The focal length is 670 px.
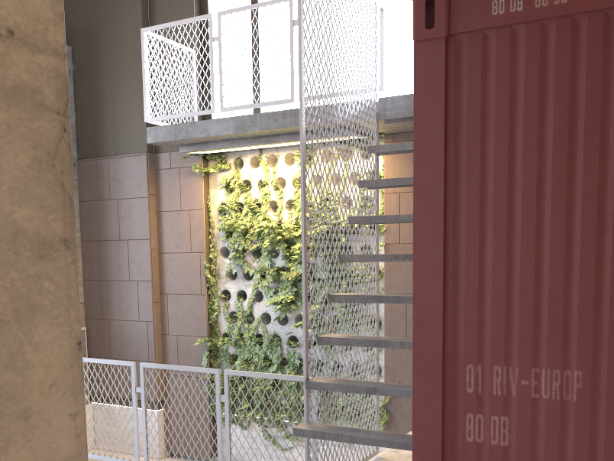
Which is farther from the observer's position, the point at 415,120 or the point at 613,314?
the point at 415,120

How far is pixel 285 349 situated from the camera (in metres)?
7.57

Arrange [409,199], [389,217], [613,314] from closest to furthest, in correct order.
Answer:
[613,314] → [389,217] → [409,199]

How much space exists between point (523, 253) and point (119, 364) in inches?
153

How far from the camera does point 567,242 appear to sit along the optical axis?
3136mm

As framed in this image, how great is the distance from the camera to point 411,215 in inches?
199

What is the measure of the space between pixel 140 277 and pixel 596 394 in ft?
20.5

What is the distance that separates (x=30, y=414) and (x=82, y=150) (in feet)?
26.7

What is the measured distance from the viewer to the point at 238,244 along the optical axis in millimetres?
7860

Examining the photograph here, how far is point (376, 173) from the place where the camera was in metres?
5.84

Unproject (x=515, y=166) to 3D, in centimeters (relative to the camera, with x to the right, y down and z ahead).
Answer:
(100, -30, 327)

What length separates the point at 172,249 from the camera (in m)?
8.20

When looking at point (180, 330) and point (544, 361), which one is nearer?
point (544, 361)

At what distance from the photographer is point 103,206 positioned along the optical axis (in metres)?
8.58

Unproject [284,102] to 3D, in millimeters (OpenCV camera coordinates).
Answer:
(-208, -1165, 6471)

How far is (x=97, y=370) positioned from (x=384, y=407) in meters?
4.01

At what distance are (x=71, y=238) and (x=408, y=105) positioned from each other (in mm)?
4956

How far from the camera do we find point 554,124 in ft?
10.5

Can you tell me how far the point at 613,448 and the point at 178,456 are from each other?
251 inches

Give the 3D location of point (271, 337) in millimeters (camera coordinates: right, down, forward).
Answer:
(-408, 1221, 7591)

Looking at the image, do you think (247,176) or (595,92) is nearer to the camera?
(595,92)

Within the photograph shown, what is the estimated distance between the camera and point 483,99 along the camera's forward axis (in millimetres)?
3354

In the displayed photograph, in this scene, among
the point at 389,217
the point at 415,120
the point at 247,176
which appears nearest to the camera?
the point at 415,120
